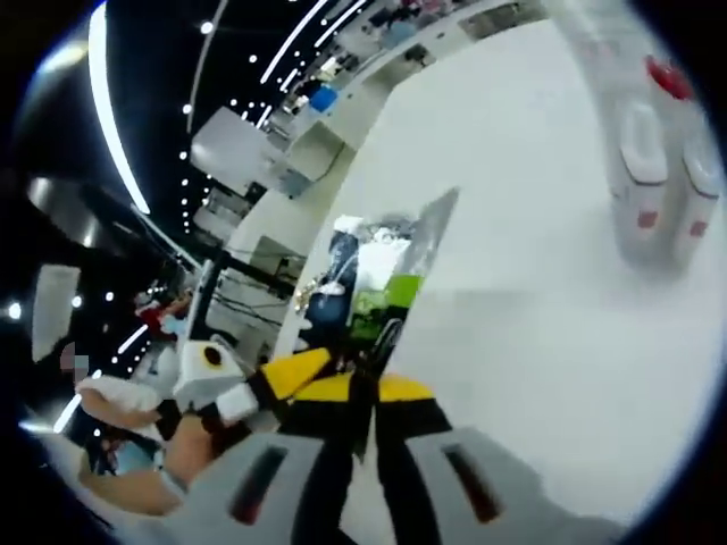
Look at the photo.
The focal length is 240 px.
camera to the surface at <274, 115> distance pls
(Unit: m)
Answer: about 4.064 m
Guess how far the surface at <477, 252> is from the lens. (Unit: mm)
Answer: about 207 mm
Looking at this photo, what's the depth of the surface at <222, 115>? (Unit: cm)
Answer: about 325.4 cm
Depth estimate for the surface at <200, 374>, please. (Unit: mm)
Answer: about 161 mm
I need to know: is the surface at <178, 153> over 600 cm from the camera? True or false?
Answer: false
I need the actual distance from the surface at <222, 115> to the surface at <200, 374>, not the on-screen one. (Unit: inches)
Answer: about 200.8 in
